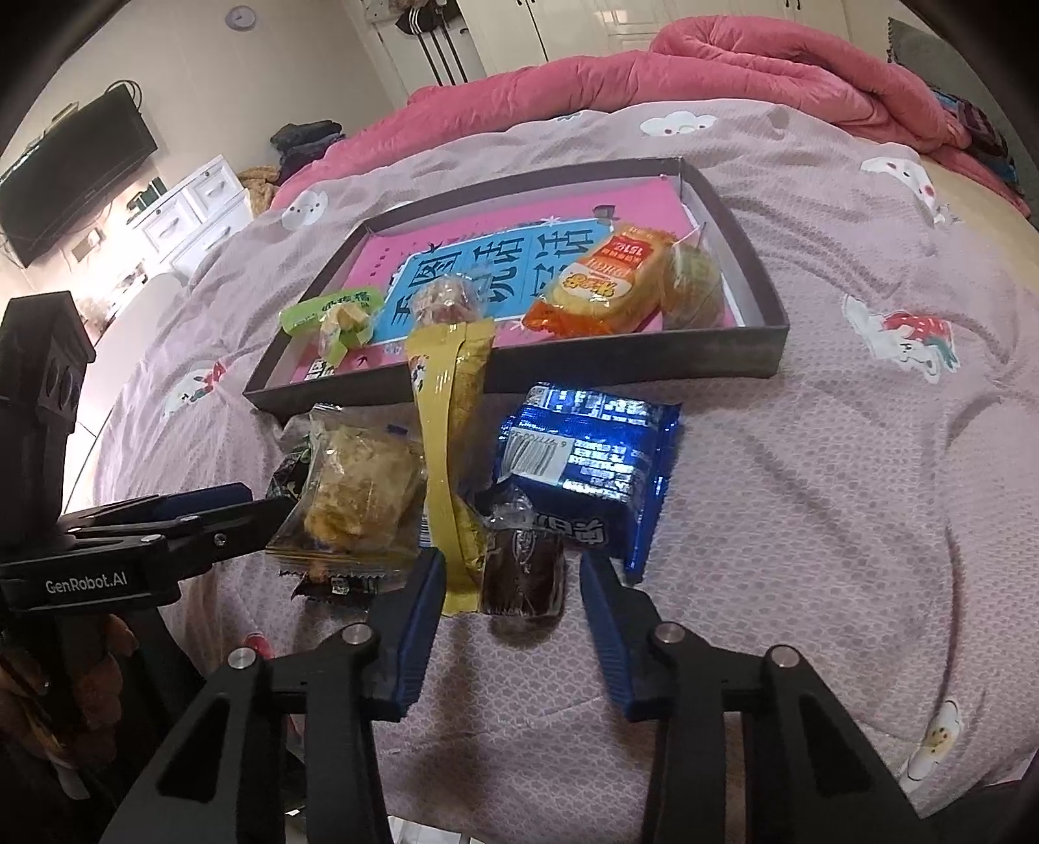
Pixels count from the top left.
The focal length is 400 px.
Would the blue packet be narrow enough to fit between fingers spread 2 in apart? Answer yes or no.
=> no
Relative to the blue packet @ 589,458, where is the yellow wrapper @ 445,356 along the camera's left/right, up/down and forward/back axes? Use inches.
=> left 2.0 / up 1.5 / forward 0.6
